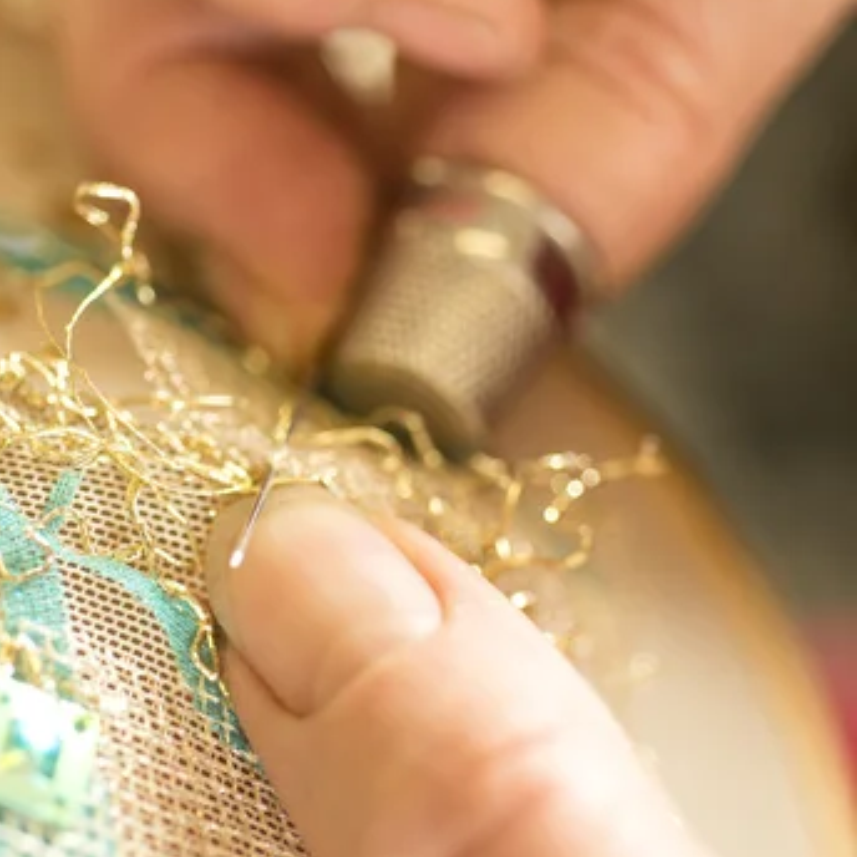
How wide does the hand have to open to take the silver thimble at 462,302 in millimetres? 16
